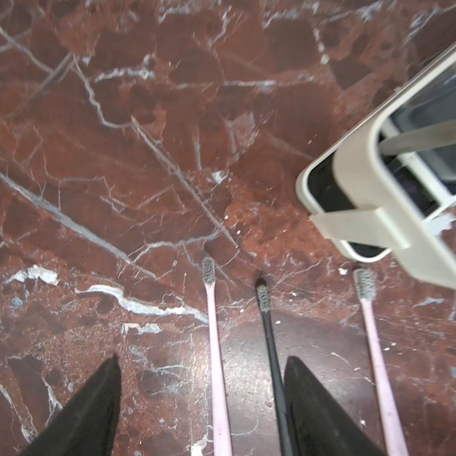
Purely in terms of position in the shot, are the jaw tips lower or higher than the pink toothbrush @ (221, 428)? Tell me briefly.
In the shot, the jaw tips appear higher than the pink toothbrush @ (221, 428).
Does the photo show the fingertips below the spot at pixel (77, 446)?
No.
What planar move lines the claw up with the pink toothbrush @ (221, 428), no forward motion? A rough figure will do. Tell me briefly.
You'd go 1 inch right and 6 inches down.
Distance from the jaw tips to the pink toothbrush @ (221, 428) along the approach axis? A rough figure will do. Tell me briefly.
It's 2 inches.
